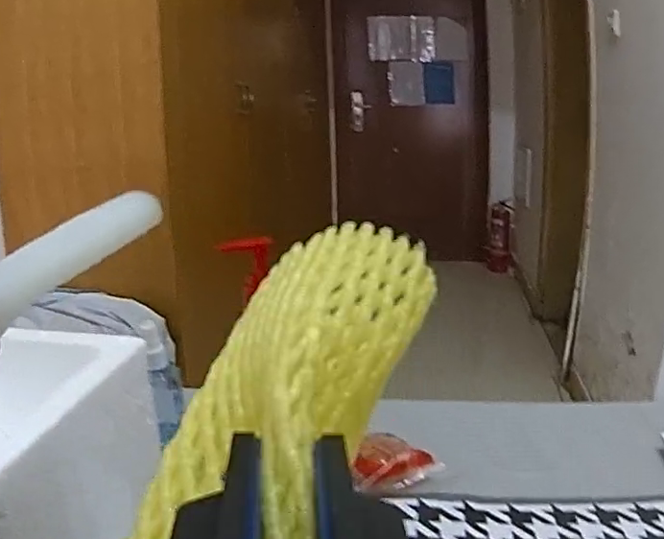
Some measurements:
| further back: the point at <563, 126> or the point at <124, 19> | The point at <563, 126>. |
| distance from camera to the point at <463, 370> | 236 cm. |
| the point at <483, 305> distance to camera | 311 cm. |
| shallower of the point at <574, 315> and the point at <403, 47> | The point at <574, 315>. |
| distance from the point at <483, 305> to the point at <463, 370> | 82 cm. |
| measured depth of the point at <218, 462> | 12 cm. |
